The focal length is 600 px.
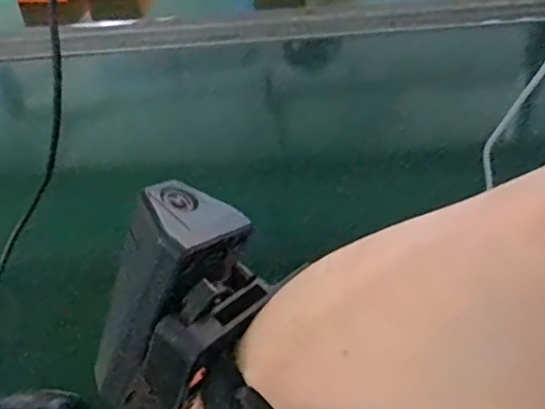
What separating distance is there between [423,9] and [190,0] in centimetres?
49.1

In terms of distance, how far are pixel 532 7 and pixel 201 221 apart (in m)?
0.88

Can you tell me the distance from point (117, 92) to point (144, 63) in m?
0.07

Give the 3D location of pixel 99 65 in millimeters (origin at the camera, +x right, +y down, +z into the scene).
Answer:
(-263, -212, 893)

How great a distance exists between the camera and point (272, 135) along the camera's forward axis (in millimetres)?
995

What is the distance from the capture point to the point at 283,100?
0.96 m

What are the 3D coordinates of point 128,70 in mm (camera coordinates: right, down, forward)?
(-222, -207, 905)

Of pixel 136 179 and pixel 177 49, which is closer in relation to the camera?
pixel 177 49

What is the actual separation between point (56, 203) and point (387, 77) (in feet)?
1.86

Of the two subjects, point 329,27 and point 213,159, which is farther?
point 213,159

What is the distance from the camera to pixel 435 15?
869mm

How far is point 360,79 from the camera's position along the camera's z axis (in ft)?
3.11

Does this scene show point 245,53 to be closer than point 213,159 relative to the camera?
Yes

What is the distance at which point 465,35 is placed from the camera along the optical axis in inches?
34.30

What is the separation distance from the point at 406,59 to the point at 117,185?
50.8 centimetres

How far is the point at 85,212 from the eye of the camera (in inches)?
38.70

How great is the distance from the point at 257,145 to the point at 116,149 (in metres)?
0.23

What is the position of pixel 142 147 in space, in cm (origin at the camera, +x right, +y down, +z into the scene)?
(-21.7, -9.6, 98.9)

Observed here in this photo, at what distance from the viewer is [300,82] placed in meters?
0.93

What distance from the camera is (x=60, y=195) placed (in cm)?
96.3

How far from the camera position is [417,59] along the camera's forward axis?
0.92m
